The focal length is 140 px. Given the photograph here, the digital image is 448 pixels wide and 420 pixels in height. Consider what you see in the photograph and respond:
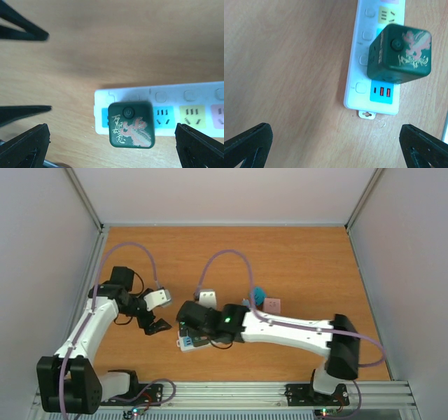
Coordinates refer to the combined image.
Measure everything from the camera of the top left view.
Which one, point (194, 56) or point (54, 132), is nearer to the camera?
point (194, 56)

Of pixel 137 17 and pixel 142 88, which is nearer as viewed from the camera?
pixel 142 88

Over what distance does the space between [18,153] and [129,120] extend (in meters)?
0.12

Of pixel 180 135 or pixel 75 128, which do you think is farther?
pixel 75 128

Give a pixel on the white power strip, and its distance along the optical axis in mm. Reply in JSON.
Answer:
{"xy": [191, 95], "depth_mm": 204}

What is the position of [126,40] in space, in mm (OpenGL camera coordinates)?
(31, 86, -277)

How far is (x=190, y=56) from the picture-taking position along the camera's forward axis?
23.8cm

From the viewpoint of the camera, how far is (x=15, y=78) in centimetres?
35.4

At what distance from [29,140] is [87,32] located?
273 mm

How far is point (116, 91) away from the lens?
23.9 centimetres

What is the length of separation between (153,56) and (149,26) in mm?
60

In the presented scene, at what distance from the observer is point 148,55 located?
0.26 metres

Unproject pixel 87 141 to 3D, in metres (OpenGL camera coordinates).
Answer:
(-0.047, -0.117, -0.275)

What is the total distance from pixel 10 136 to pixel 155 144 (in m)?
0.34

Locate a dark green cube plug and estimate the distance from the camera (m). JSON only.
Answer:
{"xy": [131, 124], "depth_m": 0.167}

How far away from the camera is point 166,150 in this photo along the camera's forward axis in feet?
0.76

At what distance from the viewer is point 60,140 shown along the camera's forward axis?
293mm

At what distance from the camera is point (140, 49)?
0.874ft

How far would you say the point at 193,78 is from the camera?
0.23 m
